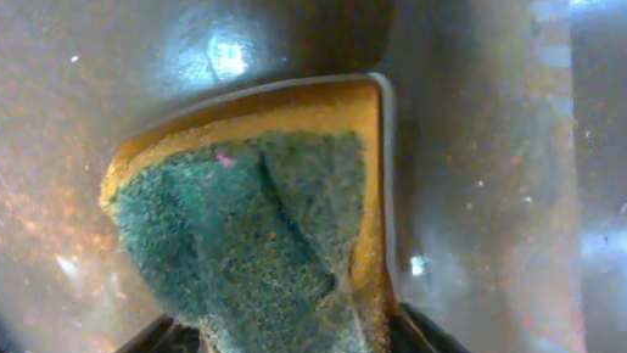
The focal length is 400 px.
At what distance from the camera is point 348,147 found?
0.217 ft

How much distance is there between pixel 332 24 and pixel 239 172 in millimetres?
36

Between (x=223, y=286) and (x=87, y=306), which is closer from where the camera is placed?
(x=223, y=286)

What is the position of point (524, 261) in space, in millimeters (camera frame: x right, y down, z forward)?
(51, 21, 98)

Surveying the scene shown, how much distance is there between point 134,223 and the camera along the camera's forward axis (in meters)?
0.070

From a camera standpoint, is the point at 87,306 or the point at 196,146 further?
the point at 87,306

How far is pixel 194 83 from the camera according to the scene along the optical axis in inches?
3.21

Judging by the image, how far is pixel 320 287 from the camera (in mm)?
71

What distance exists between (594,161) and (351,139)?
5.9 cm

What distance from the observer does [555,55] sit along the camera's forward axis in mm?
81

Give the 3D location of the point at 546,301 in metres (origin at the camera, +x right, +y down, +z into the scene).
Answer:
(0.059, 0.032, 0.103)

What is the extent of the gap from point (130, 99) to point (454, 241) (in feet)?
0.266

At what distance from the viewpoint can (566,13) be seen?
0.078m

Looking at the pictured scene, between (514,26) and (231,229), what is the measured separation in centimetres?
6.7

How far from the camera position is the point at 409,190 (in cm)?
9.1

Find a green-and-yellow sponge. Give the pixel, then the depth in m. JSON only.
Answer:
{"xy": [259, 241], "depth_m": 0.069}

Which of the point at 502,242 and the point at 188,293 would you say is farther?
the point at 502,242

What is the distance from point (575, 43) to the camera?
0.261 ft
